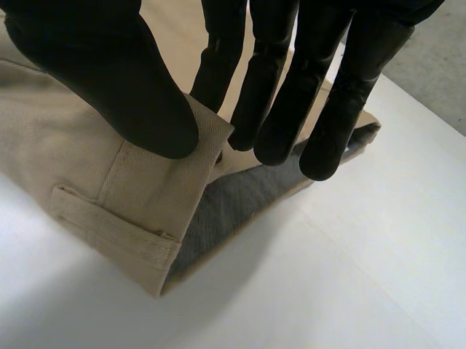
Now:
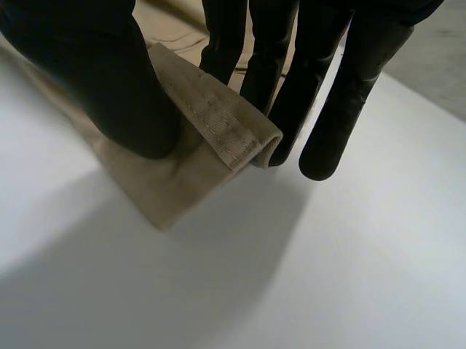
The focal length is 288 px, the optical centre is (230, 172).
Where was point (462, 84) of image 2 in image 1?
out of view
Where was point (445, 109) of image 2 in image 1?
out of view
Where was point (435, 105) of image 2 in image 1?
out of view
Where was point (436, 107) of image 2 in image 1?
out of view
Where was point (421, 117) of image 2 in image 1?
out of view
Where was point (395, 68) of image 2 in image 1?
[452, 115]
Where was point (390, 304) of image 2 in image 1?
out of view
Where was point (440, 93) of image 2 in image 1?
out of view
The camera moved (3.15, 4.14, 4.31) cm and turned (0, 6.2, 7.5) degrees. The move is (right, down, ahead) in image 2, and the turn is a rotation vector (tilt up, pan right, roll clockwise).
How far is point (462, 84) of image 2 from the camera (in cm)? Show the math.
In image 1: out of view, so can't triangulate
Estimated depth ≈ 54.2 cm
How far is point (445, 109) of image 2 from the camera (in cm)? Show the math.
In image 1: out of view, so can't triangulate
Estimated depth ≈ 57.2 cm
